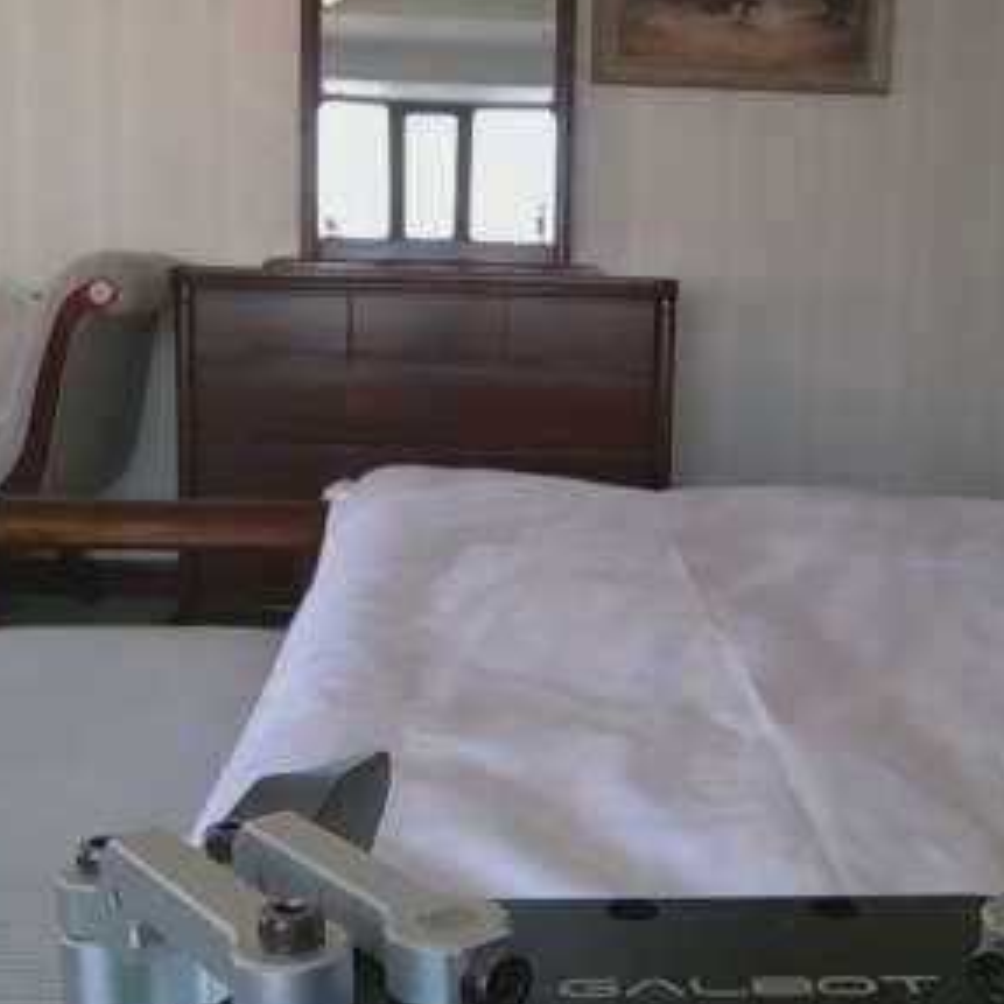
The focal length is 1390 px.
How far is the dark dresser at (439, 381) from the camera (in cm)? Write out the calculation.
Real size: about 112.3 cm
Edge pixels: (180, 381), (669, 381)
Apparent size = 669 - 180 = 489 px
Distance = focal length * real size / apparent size = 1390 * 112.3 / 489 = 319.2 cm
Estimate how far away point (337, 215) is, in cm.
355.1
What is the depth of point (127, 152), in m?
3.51
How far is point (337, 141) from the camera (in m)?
3.53
